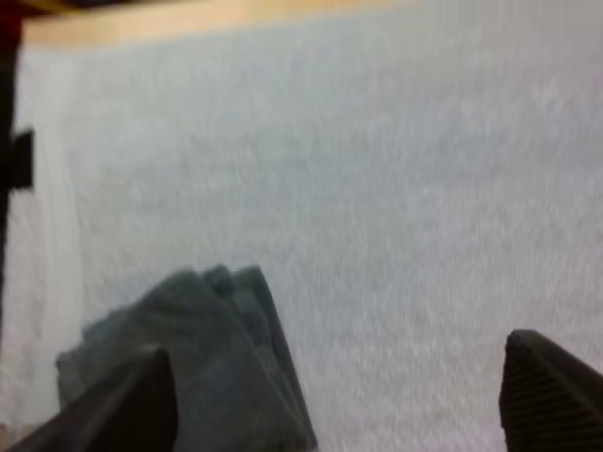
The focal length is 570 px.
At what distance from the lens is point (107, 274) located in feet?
1.70

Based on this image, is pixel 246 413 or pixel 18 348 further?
pixel 18 348

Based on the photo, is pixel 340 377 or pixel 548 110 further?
pixel 548 110

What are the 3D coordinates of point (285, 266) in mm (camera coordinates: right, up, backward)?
(-25, -28, -516)

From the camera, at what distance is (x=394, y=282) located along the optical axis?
505mm

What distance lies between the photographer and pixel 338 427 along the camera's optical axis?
450 mm

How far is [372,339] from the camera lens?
48.1cm

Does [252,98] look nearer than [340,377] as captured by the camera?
No

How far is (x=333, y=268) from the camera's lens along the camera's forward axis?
513mm

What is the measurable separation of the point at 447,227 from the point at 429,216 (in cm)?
1.9

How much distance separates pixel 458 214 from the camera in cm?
53.2

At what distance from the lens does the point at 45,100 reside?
614mm

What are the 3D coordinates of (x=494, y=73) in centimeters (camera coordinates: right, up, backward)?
(18.9, 17.1, -60.7)

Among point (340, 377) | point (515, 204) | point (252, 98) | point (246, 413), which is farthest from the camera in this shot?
point (252, 98)

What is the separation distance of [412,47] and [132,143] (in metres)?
0.32

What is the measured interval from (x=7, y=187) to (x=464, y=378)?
0.46 metres

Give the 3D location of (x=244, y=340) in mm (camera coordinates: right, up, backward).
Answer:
(-53, -79, -437)

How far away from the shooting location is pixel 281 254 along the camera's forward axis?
521 mm

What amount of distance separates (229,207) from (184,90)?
15.5 centimetres

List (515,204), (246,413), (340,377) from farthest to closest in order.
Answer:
(515,204), (340,377), (246,413)

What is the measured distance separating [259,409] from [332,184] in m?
0.23

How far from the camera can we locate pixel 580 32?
2.060ft

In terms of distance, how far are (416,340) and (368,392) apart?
0.06m
